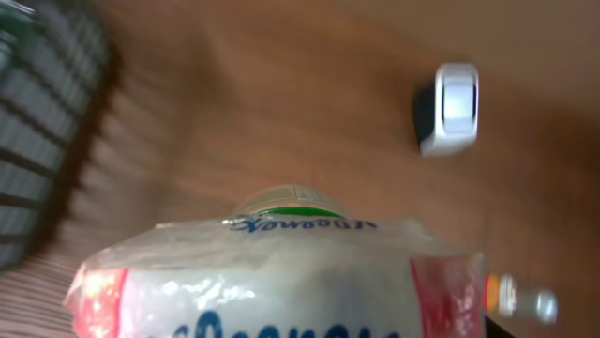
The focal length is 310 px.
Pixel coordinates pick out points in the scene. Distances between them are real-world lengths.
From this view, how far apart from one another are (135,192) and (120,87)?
149 millimetres

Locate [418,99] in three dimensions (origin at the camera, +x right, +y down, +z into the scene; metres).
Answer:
(0.204, -0.122, 0.527)

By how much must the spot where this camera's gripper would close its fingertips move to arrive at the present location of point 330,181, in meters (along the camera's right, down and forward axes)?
(0.047, -0.015, 0.382)

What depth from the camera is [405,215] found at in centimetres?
49.9

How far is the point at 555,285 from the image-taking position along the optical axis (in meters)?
0.550

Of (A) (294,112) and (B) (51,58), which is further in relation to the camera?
(A) (294,112)

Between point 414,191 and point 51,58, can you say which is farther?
point 414,191

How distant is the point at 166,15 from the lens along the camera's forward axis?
0.462 m

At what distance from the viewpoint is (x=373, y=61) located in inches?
21.44

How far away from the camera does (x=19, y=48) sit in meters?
0.244

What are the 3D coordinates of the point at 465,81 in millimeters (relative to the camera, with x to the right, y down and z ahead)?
(261, -140, 479)

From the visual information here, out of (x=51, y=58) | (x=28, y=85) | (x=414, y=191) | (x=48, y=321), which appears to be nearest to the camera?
(x=28, y=85)

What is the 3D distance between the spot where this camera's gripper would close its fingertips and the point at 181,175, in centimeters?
36.5

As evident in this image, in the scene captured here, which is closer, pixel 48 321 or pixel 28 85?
pixel 28 85

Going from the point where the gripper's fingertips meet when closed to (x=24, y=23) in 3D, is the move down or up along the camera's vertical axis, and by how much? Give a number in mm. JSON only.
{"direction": "up", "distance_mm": 151}

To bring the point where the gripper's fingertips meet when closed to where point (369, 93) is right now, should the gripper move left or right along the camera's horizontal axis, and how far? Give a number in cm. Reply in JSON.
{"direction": "right", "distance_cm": 12.1}

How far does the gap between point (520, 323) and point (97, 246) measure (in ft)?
2.190

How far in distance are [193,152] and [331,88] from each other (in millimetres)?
245

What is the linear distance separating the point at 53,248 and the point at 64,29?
0.824 ft

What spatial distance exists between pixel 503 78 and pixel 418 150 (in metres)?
0.277

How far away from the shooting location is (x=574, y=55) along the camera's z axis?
21.50 inches

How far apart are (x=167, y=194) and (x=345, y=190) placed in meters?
0.260

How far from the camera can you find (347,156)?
493mm

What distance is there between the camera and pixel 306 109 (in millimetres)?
491

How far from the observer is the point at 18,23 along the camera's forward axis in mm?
235

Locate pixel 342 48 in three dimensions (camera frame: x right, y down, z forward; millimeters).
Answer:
(73, -213, 533)

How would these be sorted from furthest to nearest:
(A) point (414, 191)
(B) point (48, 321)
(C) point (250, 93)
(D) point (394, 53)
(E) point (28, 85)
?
(D) point (394, 53) > (A) point (414, 191) > (C) point (250, 93) > (B) point (48, 321) > (E) point (28, 85)
